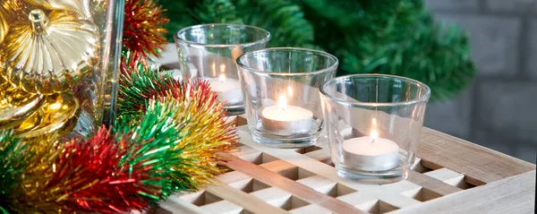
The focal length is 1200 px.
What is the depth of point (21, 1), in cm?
79.0
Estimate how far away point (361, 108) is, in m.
0.802
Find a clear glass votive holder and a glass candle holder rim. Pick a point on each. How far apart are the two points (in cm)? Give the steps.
Clear glass votive holder: at (373, 124), depth: about 81.8 cm
Glass candle holder rim: at (373, 104), depth: about 79.7 cm
Offset in the image plane: about 1.4 cm
Depth offset = 81.8 - 79.7 = 2.1 cm
Straight-line distance = sqrt(offset in the image plane^2 + depth offset^2) = sqrt(1.4^2 + 2.1^2) = 2.5 cm
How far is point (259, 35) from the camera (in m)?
0.995
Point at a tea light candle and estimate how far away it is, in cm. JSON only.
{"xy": [370, 153], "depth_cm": 81.4}
